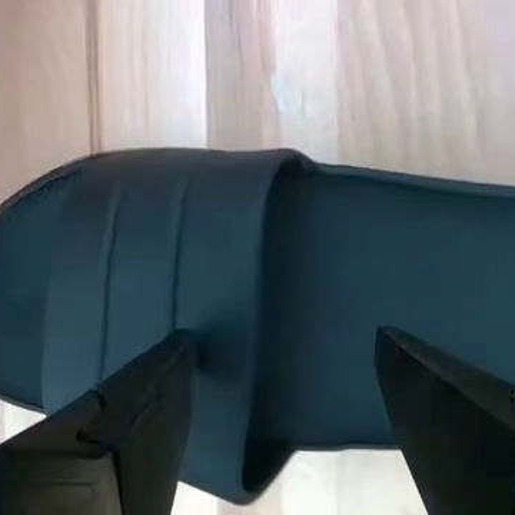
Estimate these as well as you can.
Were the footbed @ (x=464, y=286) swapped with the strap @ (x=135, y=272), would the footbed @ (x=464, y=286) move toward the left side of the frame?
yes

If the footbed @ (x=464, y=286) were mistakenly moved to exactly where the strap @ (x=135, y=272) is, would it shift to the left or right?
left

